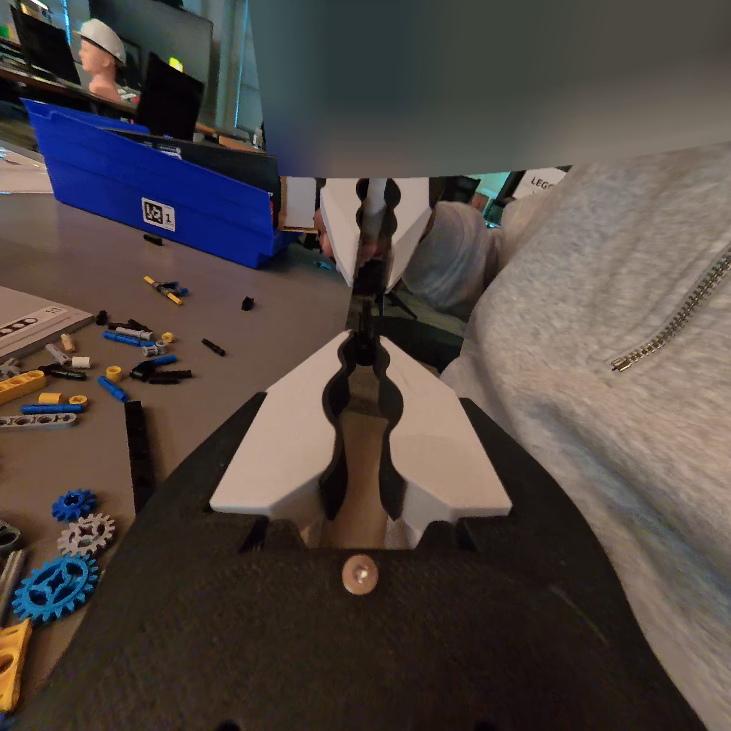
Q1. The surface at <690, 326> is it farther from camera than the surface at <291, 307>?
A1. no

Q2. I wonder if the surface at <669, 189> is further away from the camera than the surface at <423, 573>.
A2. yes

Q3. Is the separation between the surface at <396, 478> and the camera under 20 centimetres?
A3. yes

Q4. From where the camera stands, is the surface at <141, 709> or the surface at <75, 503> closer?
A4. the surface at <141, 709>

